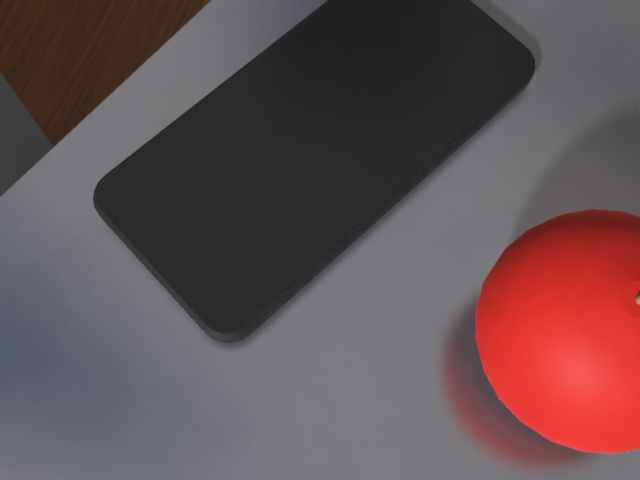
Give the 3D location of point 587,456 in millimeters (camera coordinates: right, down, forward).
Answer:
(80, 65, 230)

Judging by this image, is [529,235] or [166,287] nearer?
[529,235]

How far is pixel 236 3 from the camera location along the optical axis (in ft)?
0.936

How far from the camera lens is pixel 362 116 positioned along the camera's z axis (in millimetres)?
260

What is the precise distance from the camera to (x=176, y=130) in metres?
0.258

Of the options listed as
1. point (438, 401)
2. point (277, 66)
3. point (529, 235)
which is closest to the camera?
point (529, 235)

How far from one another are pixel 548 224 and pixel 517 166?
0.059 meters

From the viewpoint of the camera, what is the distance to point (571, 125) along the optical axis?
0.268 meters

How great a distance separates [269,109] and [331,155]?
1.06 inches

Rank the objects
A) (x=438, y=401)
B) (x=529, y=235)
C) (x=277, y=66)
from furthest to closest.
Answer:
(x=277, y=66)
(x=438, y=401)
(x=529, y=235)

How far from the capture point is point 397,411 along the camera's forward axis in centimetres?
23.5

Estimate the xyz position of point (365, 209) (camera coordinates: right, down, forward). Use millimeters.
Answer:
(15, -10, 249)

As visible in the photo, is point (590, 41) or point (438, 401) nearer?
point (438, 401)

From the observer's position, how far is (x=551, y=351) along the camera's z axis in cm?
18.7

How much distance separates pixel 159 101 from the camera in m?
0.271

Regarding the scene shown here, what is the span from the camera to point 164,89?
0.273m

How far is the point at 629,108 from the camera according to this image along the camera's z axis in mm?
271

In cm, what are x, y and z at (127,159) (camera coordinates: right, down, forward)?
(-6.4, -2.7, 25.5)

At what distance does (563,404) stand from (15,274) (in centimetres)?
17.2

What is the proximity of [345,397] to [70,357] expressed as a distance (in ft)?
0.283

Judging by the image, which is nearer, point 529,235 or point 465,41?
point 529,235

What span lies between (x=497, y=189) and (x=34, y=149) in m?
0.261

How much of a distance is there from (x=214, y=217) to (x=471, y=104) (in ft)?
0.310
